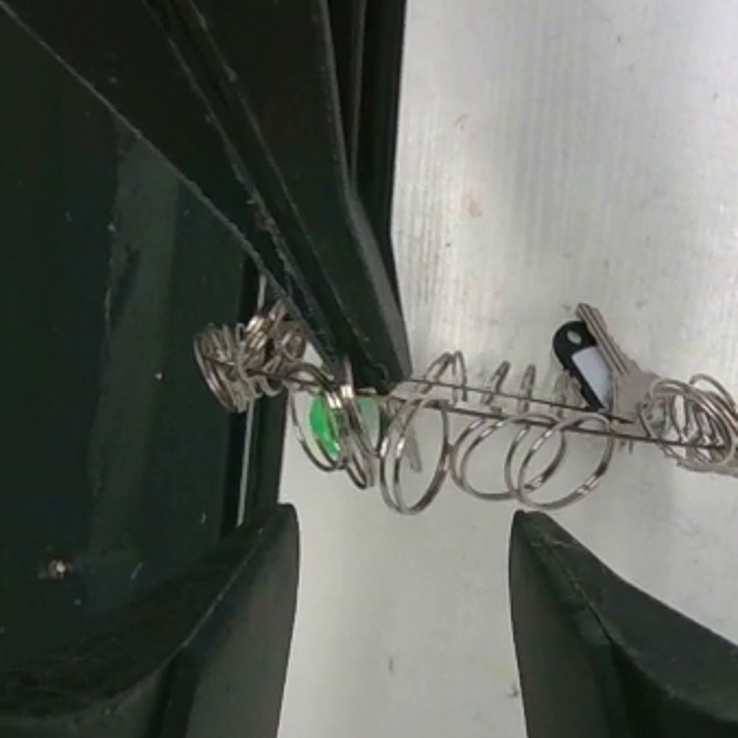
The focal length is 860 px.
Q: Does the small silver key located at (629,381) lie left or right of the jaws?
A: I'm going with right.
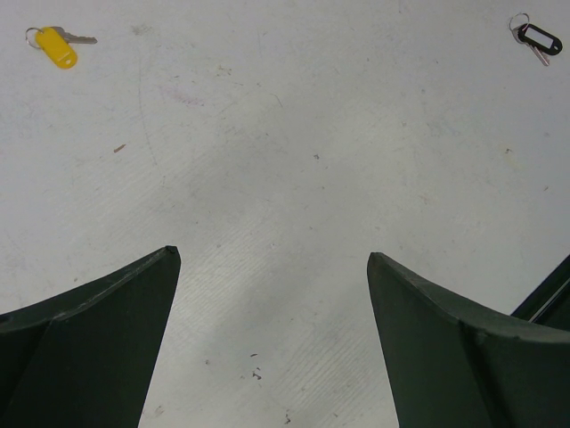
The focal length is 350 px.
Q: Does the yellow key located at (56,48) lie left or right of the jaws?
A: I'm going with left.
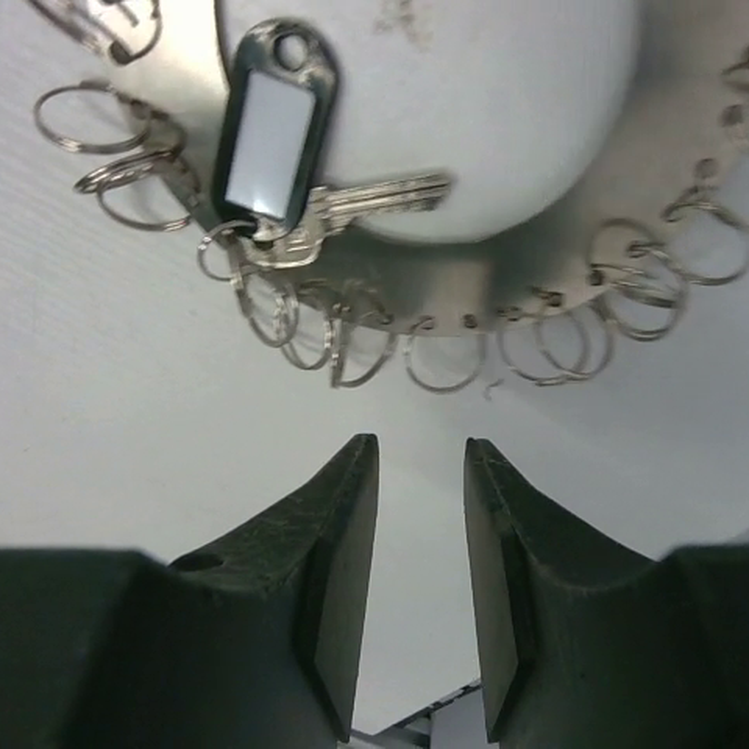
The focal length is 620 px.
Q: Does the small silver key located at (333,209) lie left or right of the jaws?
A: I'm going with left.
